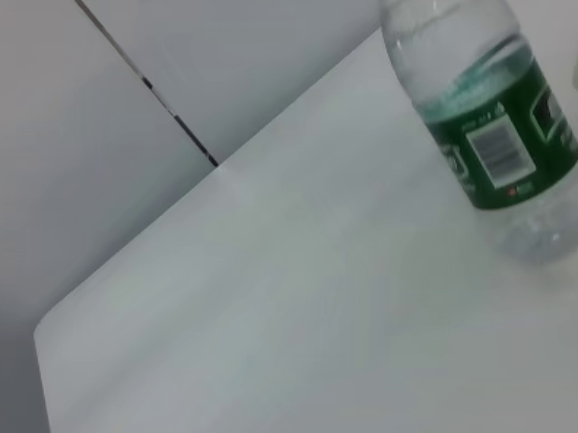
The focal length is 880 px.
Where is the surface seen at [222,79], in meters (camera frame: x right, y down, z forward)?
(-0.065, -0.135, 0.880)

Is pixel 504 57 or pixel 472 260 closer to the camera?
pixel 504 57

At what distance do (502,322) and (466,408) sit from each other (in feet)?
0.179

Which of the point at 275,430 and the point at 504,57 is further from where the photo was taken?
the point at 275,430

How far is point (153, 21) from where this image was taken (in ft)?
2.751

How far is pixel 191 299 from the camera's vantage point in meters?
0.692

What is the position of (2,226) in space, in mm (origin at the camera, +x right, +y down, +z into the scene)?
(-266, 10, 831)

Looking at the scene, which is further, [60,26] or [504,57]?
[60,26]

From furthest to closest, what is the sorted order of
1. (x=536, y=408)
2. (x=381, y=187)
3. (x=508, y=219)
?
(x=381, y=187), (x=508, y=219), (x=536, y=408)

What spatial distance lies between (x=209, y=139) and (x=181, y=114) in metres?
0.039

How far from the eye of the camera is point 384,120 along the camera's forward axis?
0.729 m

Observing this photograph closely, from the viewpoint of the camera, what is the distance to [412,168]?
63.5 centimetres

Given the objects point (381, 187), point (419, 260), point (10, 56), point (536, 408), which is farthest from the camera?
point (10, 56)

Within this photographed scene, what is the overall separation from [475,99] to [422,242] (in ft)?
0.523

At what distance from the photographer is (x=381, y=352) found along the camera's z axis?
0.494 m

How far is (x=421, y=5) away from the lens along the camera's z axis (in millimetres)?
406

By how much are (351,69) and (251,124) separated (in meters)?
0.118

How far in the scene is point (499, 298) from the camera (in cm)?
46.7

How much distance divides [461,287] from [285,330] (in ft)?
0.432

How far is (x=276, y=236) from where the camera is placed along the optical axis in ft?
2.247

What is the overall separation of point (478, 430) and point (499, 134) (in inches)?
5.47

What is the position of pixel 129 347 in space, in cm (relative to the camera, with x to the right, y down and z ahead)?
(-12.5, 10.3, 69.2)

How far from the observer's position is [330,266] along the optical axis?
23.68 inches
